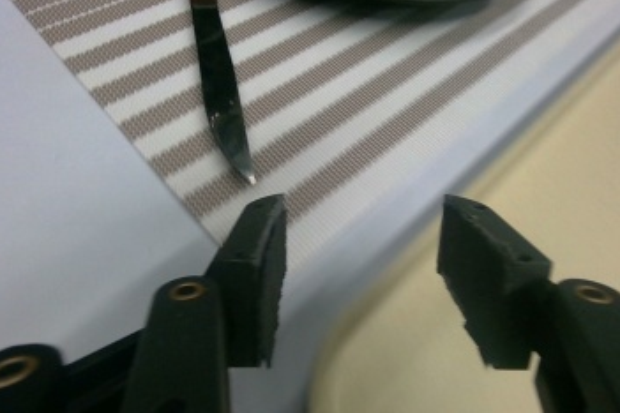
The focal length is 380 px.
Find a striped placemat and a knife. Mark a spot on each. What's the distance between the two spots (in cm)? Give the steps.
Striped placemat: at (370, 80), depth ≈ 18.7 cm
Knife: at (214, 59), depth ≈ 17.3 cm
Gap across the image ≈ 7.2 cm
Depth gap = 18.7 − 17.3 = 1.4 cm
Distance = √(gap across the image² + depth gap²) = √(7.2² + 1.4²) = 7.3 cm
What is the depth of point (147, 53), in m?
0.175
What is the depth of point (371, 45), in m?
0.199
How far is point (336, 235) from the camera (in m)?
0.145
